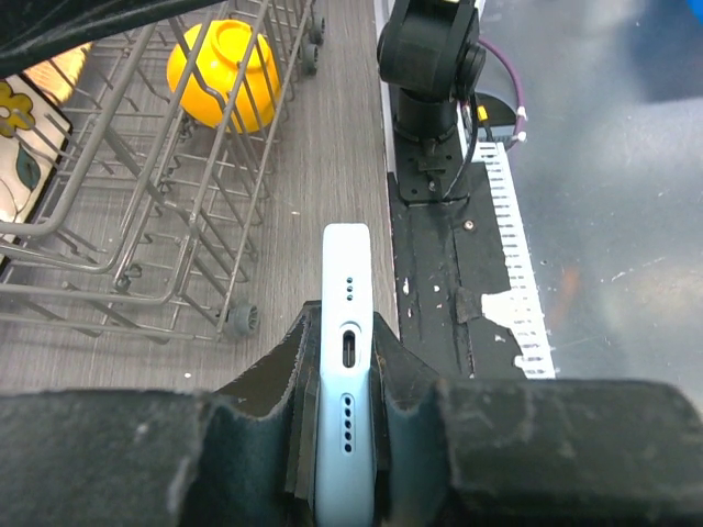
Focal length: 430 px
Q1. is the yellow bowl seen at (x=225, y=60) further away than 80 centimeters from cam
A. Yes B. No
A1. B. No

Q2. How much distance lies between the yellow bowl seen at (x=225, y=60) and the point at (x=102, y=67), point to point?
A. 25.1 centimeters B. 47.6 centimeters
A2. A. 25.1 centimeters

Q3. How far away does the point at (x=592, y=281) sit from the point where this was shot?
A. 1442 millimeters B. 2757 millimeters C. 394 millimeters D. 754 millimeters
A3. C. 394 millimeters

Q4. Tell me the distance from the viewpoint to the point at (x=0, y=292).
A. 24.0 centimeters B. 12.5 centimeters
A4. A. 24.0 centimeters

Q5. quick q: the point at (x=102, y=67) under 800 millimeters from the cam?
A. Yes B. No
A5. A. Yes

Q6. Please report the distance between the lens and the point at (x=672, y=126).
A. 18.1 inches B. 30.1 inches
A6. A. 18.1 inches

